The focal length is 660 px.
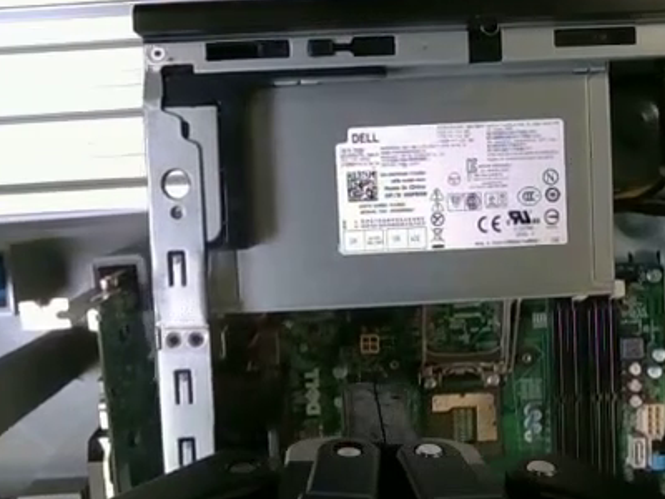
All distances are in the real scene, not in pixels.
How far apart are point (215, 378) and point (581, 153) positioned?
143 millimetres

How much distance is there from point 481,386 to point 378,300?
173 mm

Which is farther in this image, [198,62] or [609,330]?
[609,330]

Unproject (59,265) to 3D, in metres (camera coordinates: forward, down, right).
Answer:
(0.372, 0.009, -0.156)

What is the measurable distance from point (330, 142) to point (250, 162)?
2.8cm

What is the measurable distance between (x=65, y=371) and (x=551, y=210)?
0.272 metres

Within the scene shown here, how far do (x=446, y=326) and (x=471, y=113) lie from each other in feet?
0.576

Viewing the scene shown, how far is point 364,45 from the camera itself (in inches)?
8.21

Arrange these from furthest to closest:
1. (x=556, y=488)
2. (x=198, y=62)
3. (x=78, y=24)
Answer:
1. (x=78, y=24)
2. (x=198, y=62)
3. (x=556, y=488)

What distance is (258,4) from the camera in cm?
20.9

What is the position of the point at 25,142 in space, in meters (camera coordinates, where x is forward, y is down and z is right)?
(0.371, -0.061, -0.175)

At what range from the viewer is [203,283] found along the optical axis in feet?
0.686

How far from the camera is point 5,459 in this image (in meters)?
0.377

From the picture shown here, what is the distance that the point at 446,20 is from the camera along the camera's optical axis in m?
0.208

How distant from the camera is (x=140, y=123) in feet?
1.215

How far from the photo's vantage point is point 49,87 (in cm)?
36.8

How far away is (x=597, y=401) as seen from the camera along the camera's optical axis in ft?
1.217

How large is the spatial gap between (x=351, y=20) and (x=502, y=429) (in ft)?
0.853

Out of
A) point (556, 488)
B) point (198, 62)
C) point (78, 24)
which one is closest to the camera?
point (556, 488)

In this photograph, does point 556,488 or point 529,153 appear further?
point 529,153

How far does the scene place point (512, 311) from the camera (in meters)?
0.366

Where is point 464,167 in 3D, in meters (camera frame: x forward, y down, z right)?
(0.222, -0.028, 0.045)

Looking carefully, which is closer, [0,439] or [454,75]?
[454,75]
